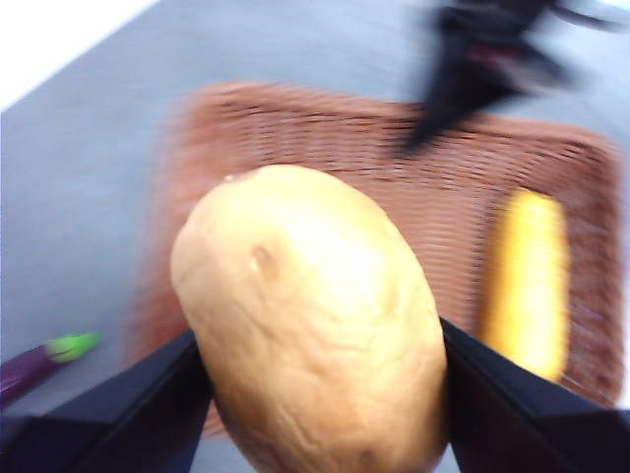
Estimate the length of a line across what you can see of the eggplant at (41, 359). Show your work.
Actual span: about 3.0 cm
Endpoints: (34, 348), (50, 374)
Span in pixels = sqrt((50 - 34)^2 + (374 - 348)^2) = 31 px
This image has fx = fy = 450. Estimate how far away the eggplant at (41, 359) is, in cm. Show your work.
Depth = focal length * actual span / span in pixels = 450 * 3.0 / 31 = 43.5 cm
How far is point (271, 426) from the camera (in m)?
0.088
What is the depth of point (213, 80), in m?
0.634
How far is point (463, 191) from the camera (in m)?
0.355
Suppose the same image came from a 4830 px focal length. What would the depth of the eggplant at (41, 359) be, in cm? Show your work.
Depth = focal length * actual span / span in pixels = 4830 * 3.0 / 31 = 467.4 cm
